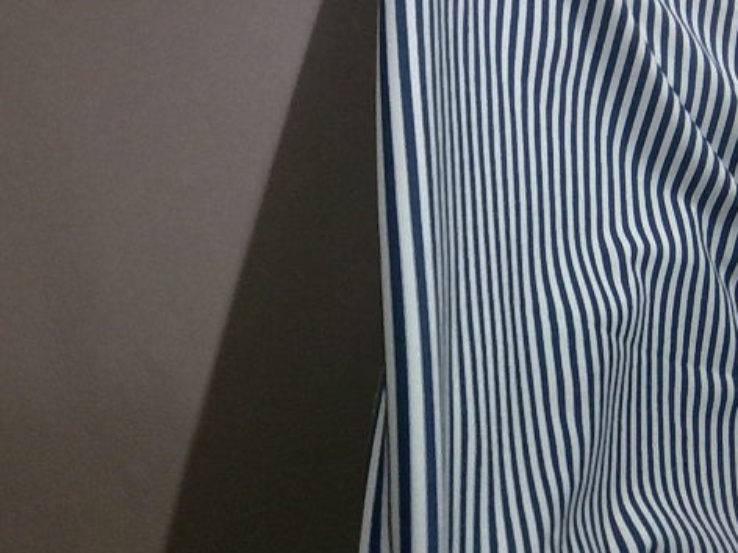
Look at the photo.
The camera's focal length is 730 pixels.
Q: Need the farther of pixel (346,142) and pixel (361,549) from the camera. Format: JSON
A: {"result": "pixel (346,142)"}
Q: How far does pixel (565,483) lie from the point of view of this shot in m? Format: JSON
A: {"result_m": 0.216}
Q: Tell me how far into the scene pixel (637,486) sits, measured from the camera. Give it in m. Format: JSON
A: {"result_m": 0.234}
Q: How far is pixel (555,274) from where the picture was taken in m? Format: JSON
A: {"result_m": 0.235}
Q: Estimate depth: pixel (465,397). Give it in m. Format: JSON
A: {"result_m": 0.211}
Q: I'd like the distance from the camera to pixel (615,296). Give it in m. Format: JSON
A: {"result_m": 0.240}
